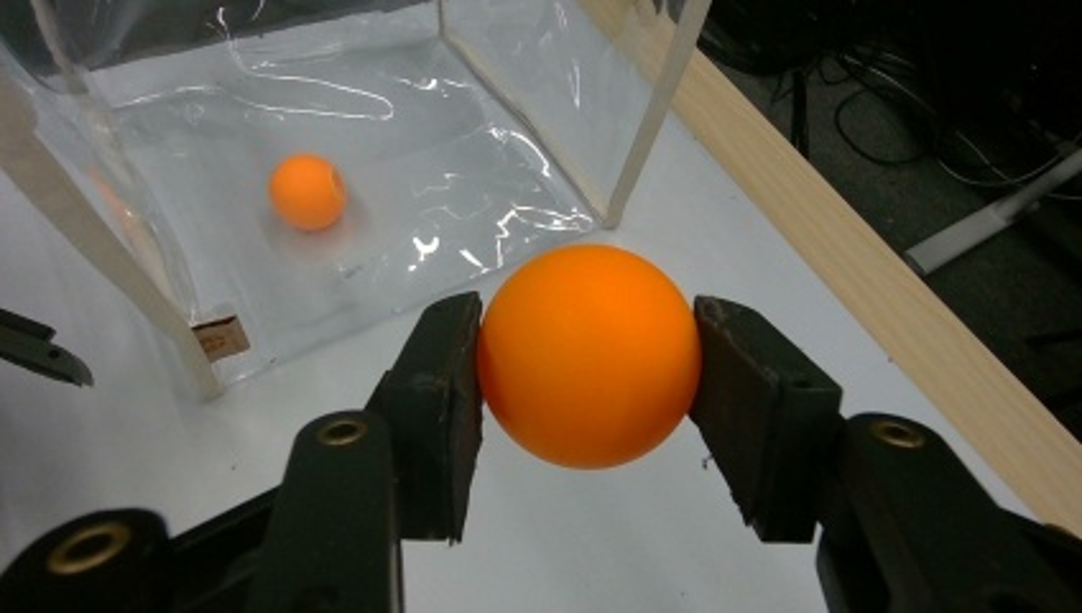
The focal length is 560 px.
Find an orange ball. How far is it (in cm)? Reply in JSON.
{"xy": [588, 340], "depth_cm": 8.4}
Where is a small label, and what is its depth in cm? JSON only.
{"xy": [223, 338], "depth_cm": 23.7}
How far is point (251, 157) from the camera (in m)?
0.334
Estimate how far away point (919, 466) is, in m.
0.061
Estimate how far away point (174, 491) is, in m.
0.244
